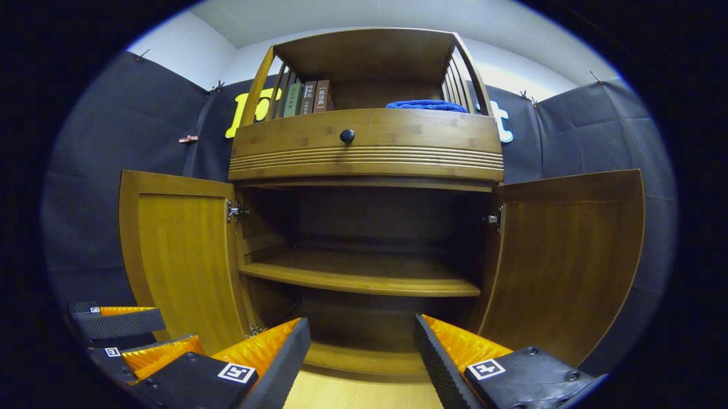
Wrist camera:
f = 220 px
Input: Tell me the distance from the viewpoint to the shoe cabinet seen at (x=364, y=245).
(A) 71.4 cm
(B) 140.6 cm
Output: (A)
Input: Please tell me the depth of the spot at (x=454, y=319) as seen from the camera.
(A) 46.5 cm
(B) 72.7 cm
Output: (A)
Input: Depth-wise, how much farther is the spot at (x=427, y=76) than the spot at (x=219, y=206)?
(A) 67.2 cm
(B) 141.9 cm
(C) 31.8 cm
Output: (C)
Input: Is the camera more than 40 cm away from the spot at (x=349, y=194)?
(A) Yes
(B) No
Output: (A)
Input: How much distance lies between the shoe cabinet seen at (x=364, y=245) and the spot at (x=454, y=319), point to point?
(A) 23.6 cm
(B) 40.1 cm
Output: (B)
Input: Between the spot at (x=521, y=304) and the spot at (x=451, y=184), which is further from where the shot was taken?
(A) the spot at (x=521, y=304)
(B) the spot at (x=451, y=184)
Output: (B)
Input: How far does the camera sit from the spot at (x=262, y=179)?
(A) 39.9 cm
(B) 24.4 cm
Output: (A)
